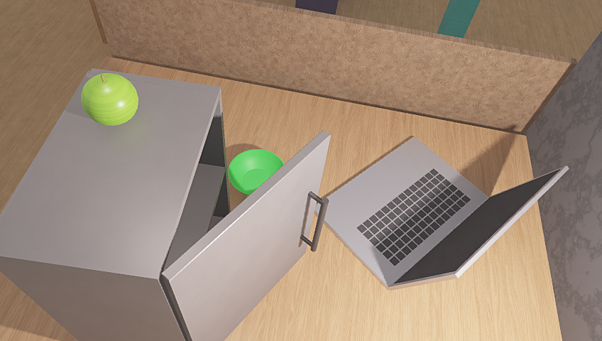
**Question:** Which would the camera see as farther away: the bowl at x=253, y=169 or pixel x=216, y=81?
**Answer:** pixel x=216, y=81

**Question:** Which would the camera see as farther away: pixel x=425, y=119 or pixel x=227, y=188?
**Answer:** pixel x=425, y=119

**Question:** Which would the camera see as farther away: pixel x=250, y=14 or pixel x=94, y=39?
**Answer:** pixel x=94, y=39

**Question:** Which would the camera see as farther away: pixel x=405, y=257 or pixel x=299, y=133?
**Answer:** pixel x=299, y=133

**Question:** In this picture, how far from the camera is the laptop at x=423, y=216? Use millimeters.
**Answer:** 975

